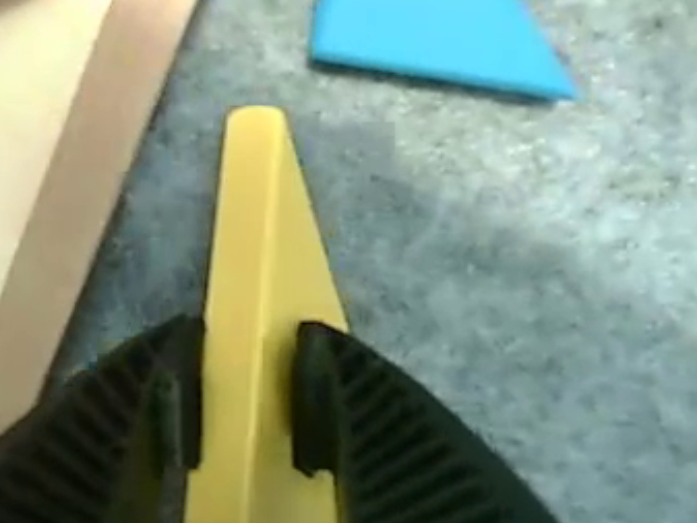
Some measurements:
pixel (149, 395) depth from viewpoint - 10.7cm
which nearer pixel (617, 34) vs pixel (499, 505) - Pixel (499, 505)
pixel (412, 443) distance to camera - 10.4cm
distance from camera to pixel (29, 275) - 12.6cm
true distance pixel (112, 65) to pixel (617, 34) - 6.7cm
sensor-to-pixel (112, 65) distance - 11.4cm
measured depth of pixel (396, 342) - 14.4cm
